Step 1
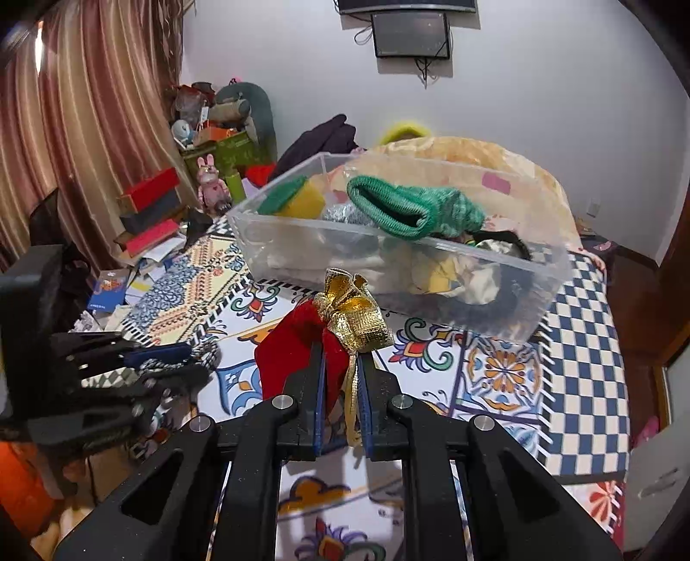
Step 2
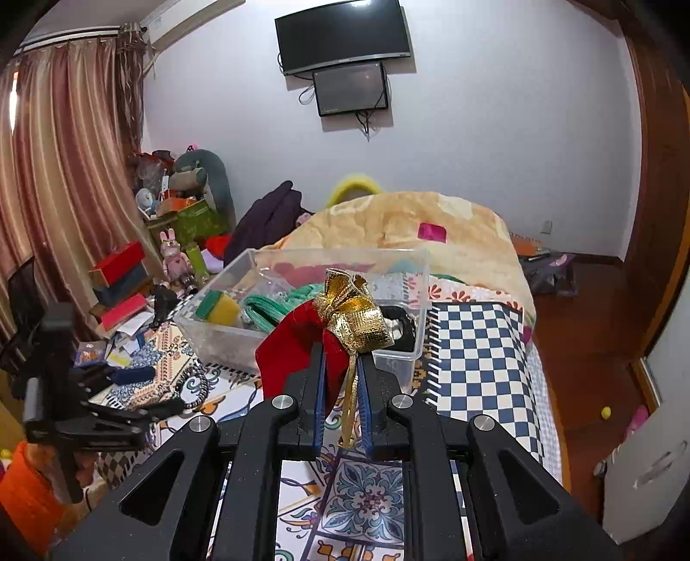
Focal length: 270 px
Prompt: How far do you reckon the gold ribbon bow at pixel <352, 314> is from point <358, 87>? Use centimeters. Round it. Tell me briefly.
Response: About 149 cm, straight-line.

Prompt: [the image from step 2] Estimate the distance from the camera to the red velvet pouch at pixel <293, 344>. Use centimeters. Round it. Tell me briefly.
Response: That's 14 cm.

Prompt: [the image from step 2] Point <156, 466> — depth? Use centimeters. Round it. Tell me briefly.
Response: About 4 cm from the camera.

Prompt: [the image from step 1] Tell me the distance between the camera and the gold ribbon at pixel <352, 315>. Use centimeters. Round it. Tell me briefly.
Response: The depth is 11 cm.

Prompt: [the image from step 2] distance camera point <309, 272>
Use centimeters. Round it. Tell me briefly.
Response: Roughly 35 cm.

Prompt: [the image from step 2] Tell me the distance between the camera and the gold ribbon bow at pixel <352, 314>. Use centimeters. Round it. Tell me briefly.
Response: Its depth is about 11 cm.

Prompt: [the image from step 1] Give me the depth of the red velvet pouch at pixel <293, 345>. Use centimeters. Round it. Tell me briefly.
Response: Somewhere near 15 cm.

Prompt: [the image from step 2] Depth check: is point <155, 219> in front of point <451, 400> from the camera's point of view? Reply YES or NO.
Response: NO

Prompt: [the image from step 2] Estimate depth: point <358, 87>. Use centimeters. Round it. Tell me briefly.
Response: Roughly 113 cm.

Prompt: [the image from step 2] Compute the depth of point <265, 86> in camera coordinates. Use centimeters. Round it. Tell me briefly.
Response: I'd say 127 cm.

